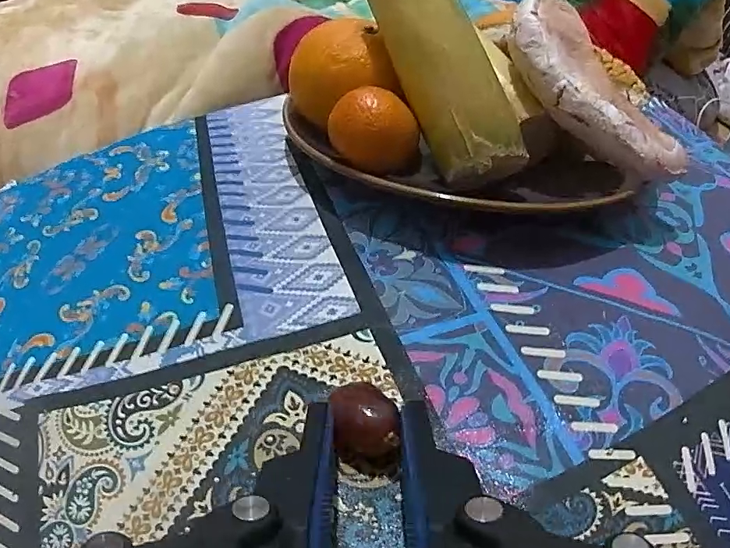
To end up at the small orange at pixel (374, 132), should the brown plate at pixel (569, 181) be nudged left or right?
left
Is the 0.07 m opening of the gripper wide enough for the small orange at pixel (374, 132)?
yep
